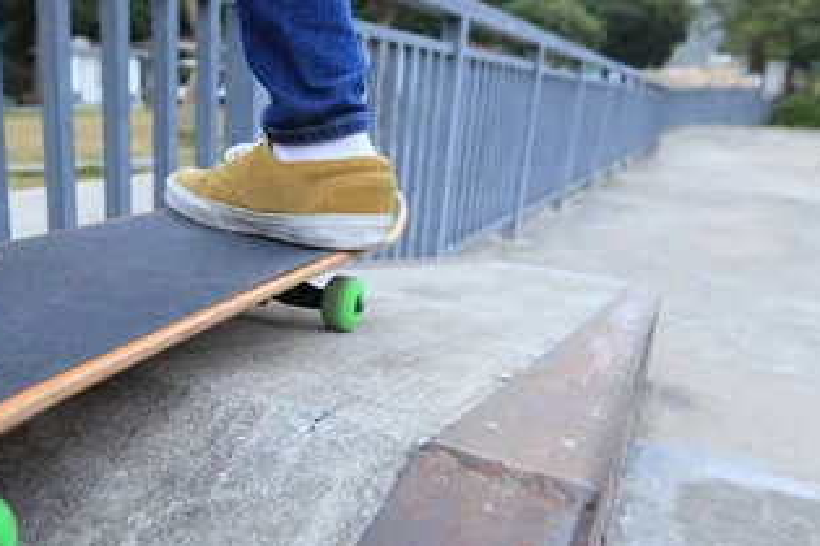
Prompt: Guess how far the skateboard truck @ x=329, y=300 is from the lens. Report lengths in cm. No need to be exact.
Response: 85 centimetres

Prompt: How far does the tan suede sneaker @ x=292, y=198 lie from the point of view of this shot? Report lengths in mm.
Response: 776 millimetres

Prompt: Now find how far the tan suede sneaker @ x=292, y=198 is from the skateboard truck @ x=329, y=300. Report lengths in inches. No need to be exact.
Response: 5 inches

